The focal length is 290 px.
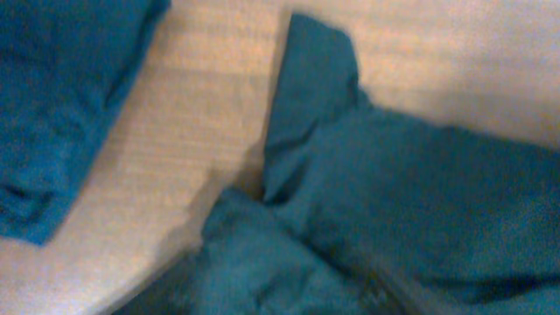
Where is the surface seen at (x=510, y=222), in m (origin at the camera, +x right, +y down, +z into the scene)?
(0.233, 0.065, 0.284)

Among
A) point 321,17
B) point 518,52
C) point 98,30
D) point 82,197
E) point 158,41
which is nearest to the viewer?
point 98,30

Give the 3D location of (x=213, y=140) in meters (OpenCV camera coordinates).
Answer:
(-0.062, -0.016, 0.262)

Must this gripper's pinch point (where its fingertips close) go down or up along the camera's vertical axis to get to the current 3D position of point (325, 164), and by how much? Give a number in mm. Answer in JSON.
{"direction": "up", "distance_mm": 27}

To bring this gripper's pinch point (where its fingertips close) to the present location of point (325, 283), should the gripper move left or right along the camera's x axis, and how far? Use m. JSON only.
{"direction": "right", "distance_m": 0.039}

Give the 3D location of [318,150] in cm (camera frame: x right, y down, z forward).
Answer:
(3.5, -0.7, 25.9)

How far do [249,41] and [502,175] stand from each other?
11.37 inches

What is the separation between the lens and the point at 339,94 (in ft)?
0.906

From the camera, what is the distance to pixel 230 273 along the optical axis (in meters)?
0.225

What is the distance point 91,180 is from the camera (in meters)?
0.246

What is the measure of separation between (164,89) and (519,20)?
15.17 inches

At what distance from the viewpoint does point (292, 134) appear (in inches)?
10.18

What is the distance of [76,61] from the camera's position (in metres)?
0.215

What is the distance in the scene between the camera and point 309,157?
25.0 cm

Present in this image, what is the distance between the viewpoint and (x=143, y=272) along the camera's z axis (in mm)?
243

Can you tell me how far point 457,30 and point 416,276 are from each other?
26.0 centimetres

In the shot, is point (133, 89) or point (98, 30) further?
point (133, 89)

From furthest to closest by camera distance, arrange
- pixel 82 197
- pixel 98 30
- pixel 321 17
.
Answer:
pixel 321 17 > pixel 82 197 > pixel 98 30

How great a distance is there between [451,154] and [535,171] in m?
0.092

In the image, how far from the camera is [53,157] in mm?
205

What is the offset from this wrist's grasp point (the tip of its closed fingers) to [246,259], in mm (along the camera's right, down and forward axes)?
(-26, 46, 129)

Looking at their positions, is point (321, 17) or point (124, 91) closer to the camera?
point (124, 91)

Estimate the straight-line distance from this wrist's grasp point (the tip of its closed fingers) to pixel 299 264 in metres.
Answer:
0.149

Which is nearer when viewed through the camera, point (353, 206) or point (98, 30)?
point (98, 30)

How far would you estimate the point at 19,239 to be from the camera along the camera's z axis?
0.227 m

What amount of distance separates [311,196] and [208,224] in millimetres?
92

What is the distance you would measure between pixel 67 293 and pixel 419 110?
0.361 meters
